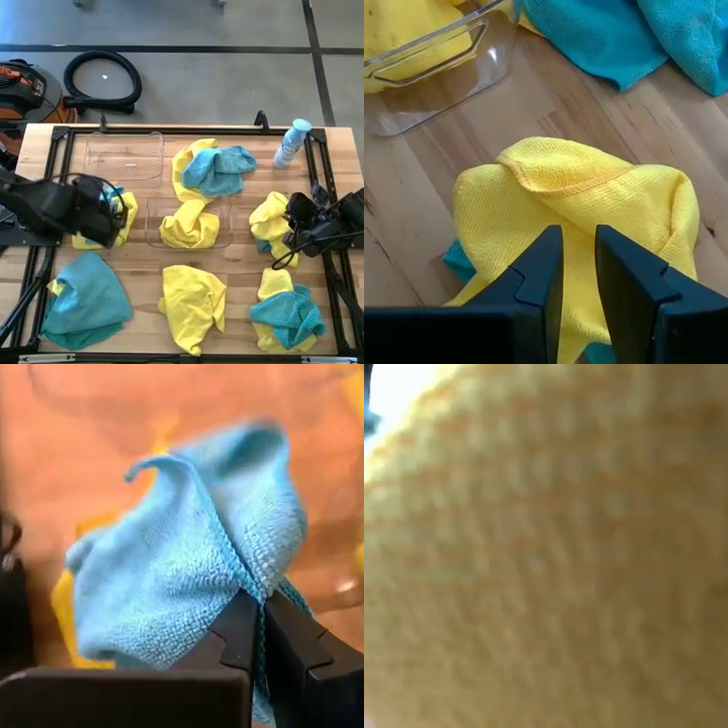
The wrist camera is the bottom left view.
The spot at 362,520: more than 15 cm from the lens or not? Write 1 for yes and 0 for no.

1

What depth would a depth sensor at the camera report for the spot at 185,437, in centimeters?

about 33.3 cm

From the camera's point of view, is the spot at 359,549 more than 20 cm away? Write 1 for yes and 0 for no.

1

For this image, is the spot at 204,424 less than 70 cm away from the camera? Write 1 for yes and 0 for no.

1

